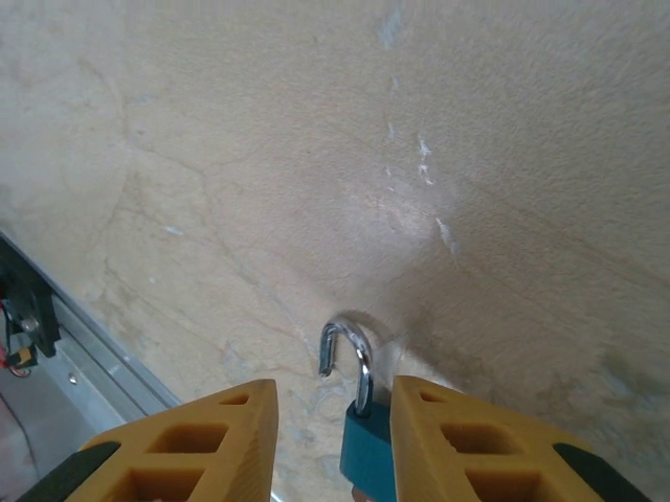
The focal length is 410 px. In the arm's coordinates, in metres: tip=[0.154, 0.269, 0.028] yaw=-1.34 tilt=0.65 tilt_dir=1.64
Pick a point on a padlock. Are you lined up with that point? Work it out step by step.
Padlock: at (366, 459)
Spot straight below the gripper: (381, 355)
Gap right in the image ≈ 0.003 m
Gap up in the image ≈ -0.027 m
Image right, in the arm's axes = (cos(yaw), sin(yaw)) = (cos(-1.34), sin(-1.34)) = (0.229, -0.973)
Image up, in the arm's axes = (-sin(yaw), cos(yaw)) = (0.973, 0.229)
Move = gap right · image right + gap up · image up = 0.003 · (0.229, -0.973) + (-0.027) · (0.973, 0.229) = (-0.026, -0.009) m
Target = tip + move = (0.154, 0.269) + (-0.026, -0.009) = (0.128, 0.260) m
Distance to move = √((-0.026)² + (-0.009)²) = 0.028 m
Lined up (within 0.02 m)? 0.028 ≥ 0.02, so no
